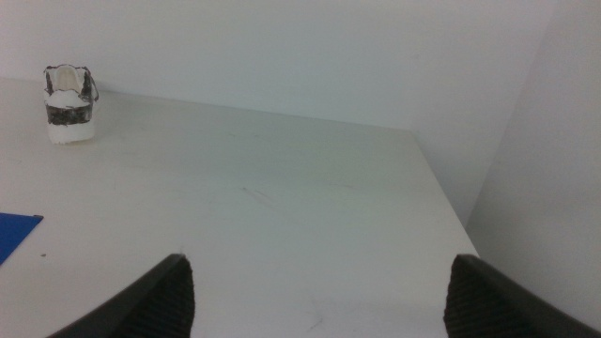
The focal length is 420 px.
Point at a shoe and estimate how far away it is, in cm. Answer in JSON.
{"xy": [69, 103], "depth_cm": 45.8}
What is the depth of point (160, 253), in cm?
34.6
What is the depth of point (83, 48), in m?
0.600
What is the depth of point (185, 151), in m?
0.506
